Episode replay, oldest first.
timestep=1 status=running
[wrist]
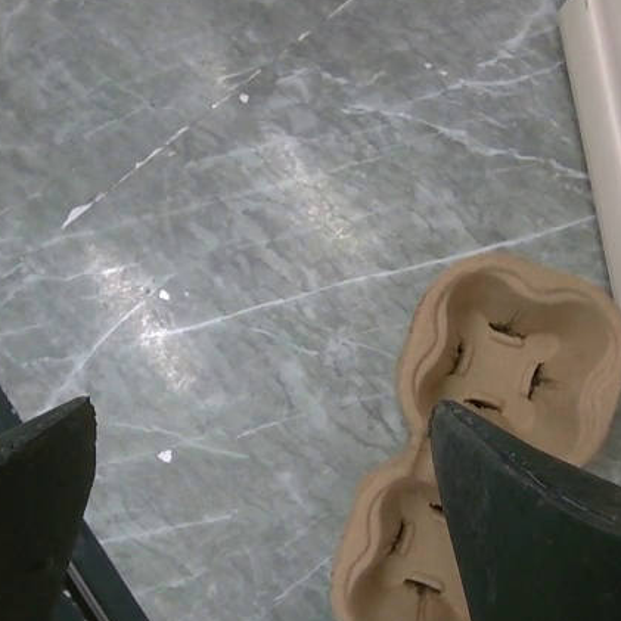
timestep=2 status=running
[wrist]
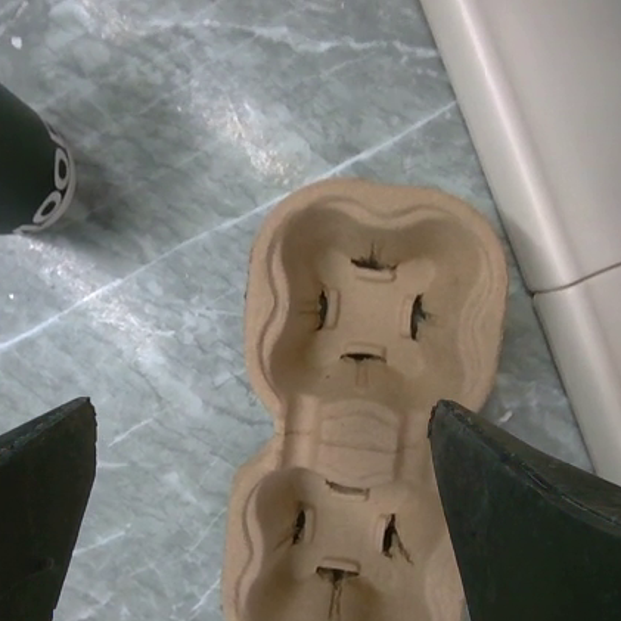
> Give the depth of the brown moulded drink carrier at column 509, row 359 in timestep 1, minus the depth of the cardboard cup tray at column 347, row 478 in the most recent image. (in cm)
8.3 centimeters
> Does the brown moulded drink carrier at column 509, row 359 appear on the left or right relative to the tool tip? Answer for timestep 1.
right
